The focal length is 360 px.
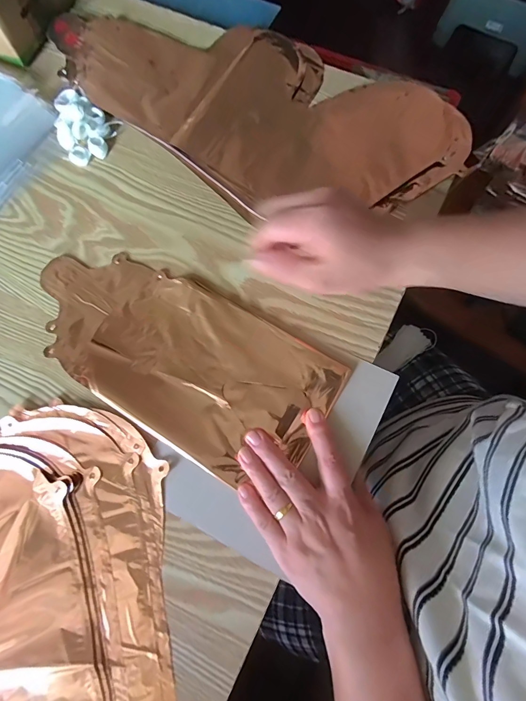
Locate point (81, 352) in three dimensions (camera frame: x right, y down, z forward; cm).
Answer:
(-16.8, 0.2, 33.8)

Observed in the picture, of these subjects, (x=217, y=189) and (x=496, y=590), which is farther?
(x=217, y=189)

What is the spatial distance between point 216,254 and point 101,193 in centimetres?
14.8

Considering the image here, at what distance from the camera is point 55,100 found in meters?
0.42

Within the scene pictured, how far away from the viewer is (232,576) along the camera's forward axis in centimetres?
29.4

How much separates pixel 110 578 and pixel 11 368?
0.21 m

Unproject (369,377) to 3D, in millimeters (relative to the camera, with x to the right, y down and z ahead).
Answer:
(95, 24, 327)

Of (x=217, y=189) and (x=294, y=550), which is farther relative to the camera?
(x=217, y=189)

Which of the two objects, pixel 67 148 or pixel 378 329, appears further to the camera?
pixel 67 148

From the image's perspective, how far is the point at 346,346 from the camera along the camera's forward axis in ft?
1.11

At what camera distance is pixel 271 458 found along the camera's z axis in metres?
0.30

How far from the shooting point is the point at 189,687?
275 mm

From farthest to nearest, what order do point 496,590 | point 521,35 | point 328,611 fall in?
point 521,35
point 328,611
point 496,590

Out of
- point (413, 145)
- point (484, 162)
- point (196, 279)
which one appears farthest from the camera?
point (484, 162)

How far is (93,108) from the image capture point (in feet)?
1.34

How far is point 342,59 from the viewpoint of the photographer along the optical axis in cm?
76.4

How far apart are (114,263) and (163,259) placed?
0.05 meters

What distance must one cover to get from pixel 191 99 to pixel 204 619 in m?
0.51

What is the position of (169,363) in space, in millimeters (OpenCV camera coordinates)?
(-86, 12, 337)

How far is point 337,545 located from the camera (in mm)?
268

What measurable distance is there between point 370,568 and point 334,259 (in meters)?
0.22

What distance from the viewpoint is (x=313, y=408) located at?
320 millimetres

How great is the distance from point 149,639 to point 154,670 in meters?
0.02
